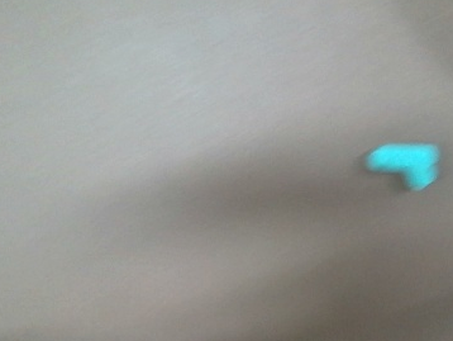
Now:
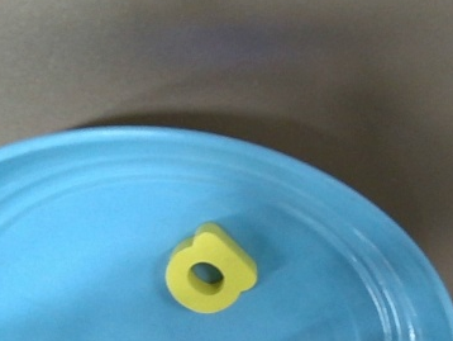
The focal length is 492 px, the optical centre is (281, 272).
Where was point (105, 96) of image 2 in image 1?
out of view
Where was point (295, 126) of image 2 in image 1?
out of view
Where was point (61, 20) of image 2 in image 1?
out of view
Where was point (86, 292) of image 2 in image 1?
out of view
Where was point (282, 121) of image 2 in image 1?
out of view
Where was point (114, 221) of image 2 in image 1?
out of view
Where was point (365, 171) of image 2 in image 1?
out of view
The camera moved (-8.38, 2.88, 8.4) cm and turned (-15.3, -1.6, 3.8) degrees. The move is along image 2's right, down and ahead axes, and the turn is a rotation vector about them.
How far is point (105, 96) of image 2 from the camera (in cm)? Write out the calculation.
Match in image 1: out of view, so can't triangulate
Depth ≈ 13.9 cm
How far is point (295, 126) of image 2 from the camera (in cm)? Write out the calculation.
Match in image 1: out of view, so can't triangulate
Depth ≈ 14.7 cm
